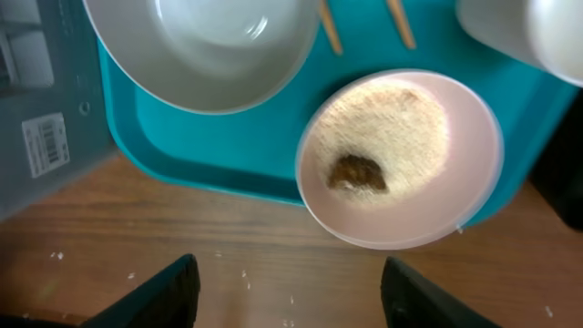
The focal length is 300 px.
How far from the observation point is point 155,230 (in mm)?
274

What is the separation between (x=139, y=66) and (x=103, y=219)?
0.583 feet

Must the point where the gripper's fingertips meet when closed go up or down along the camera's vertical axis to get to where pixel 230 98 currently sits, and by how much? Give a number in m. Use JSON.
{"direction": "up", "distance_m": 0.072}

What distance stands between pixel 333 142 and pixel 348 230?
63 mm

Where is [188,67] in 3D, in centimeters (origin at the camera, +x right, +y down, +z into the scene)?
(-6.4, -6.0, 18.6)

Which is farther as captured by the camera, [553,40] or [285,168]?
[285,168]

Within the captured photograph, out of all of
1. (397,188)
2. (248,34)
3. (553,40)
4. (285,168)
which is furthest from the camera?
(285,168)

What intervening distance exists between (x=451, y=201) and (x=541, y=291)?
0.199 meters

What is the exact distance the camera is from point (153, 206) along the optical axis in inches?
10.33

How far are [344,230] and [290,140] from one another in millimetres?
76

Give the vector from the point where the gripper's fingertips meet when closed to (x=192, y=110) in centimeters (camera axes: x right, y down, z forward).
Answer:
(-5.3, -6.4, 6.8)

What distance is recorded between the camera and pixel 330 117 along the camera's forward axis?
0.629 feet

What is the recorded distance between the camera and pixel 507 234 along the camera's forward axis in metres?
0.257

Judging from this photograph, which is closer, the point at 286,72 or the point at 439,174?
the point at 286,72

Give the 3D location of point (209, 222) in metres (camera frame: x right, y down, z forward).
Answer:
(-0.071, 0.054, 0.266)

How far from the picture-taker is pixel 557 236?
256mm

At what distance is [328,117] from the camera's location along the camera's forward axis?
19.1 cm

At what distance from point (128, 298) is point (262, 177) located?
0.173 metres

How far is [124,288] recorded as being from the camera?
0.314 m

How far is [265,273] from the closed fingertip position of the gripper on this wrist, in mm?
211

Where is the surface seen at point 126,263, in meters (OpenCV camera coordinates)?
(-0.165, 0.102, 0.297)

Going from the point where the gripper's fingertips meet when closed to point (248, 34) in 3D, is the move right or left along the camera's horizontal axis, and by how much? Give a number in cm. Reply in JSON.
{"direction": "left", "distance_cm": 2.6}

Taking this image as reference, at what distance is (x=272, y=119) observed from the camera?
0.708ft

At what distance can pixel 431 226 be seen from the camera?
0.194 meters

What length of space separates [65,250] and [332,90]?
30.4 centimetres

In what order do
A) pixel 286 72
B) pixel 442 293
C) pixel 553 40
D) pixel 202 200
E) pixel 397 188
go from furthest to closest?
pixel 202 200
pixel 397 188
pixel 286 72
pixel 553 40
pixel 442 293
